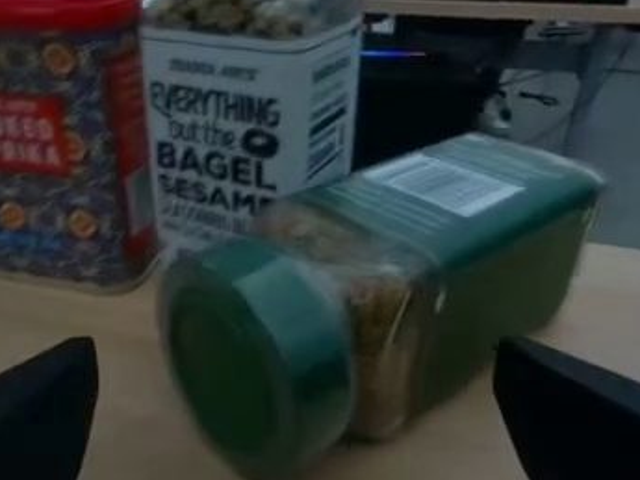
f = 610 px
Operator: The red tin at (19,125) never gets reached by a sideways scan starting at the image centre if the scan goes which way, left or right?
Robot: right
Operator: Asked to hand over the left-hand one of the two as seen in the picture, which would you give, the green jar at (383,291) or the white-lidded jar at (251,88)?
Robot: the white-lidded jar
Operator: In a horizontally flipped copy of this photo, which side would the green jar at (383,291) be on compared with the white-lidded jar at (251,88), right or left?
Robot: left
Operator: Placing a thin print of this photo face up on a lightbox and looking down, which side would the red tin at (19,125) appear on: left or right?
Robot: left
